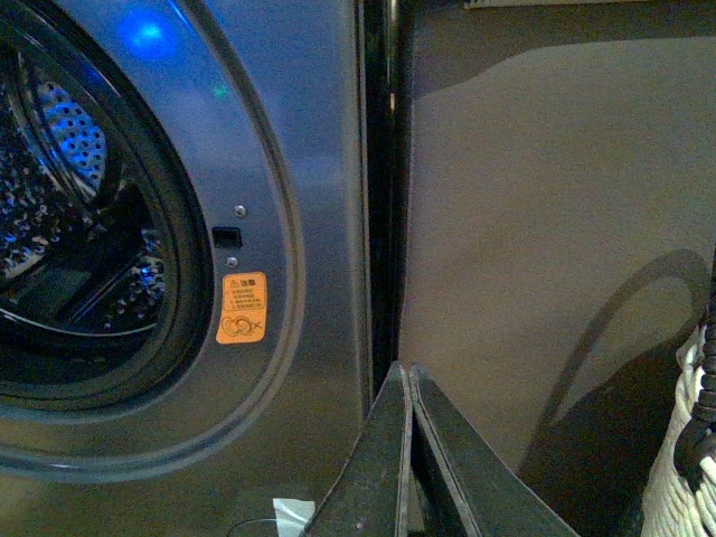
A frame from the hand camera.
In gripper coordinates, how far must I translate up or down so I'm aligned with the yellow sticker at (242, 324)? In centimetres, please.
down: 12.5 cm

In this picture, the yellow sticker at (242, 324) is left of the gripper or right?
left

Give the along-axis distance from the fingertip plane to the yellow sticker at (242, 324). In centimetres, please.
roughly 18.7 cm

